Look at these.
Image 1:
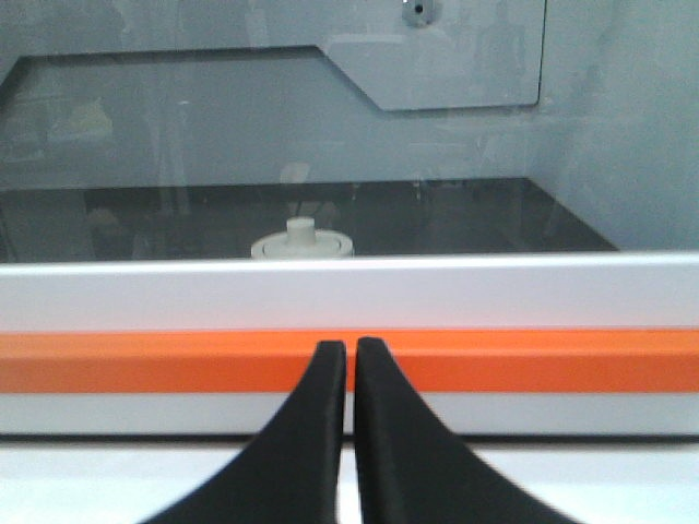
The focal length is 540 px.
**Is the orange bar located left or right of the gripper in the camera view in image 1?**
Left.

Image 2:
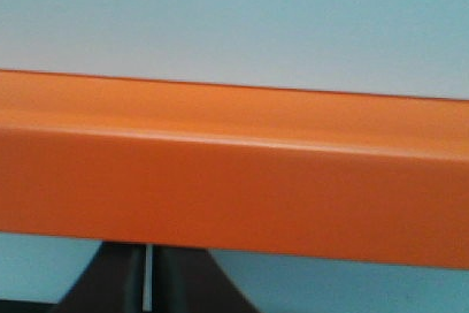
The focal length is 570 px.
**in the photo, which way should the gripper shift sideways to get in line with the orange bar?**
Right.

